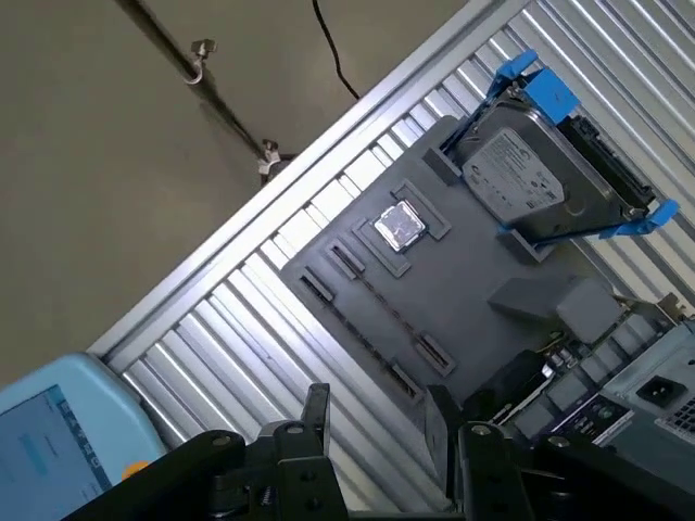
The camera is separated from the point at (113, 390) by 346 millimeters.
Between the point at (407, 173) and the point at (164, 101), the one that lies farther from the camera is the point at (164, 101).
Seen from the camera, the point at (581, 90) lies at a depth of 380 millimeters.
